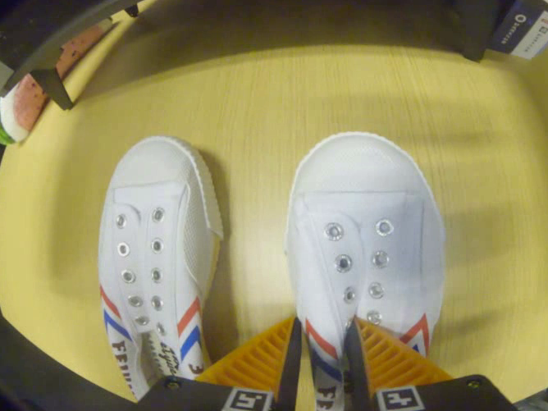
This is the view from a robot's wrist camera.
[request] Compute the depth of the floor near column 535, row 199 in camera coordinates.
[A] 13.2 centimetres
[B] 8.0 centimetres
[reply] A
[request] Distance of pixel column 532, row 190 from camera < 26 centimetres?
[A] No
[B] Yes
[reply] B
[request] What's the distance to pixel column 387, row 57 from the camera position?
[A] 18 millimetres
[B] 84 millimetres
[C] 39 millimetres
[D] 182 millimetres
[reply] D
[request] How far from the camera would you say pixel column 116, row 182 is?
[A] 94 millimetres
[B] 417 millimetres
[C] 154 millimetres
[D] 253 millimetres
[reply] C
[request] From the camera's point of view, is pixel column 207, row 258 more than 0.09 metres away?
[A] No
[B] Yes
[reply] B
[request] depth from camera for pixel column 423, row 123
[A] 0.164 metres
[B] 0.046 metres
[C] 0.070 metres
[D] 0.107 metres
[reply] A
